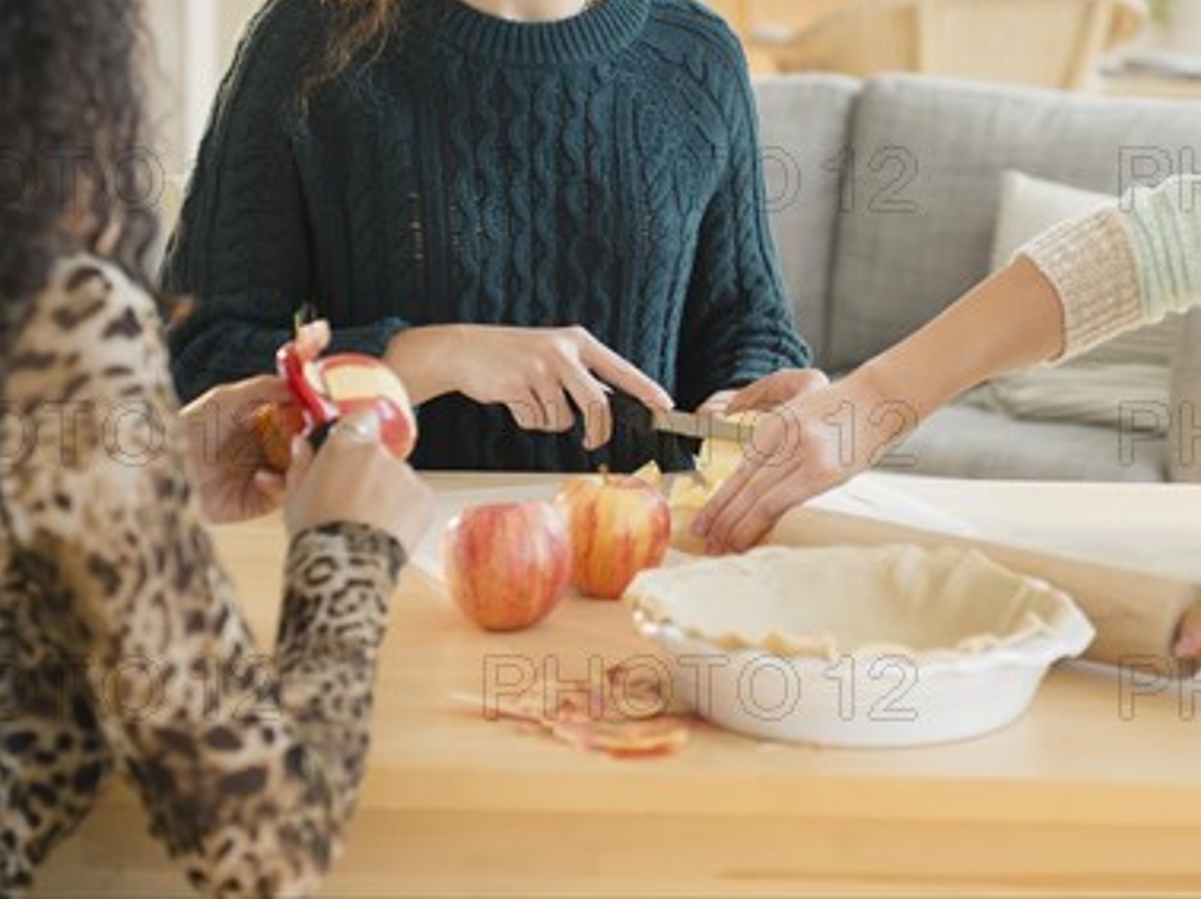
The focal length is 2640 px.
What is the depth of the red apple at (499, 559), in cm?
163.0
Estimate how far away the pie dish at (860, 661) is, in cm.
149.0
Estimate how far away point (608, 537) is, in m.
1.716
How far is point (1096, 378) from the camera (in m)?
3.676
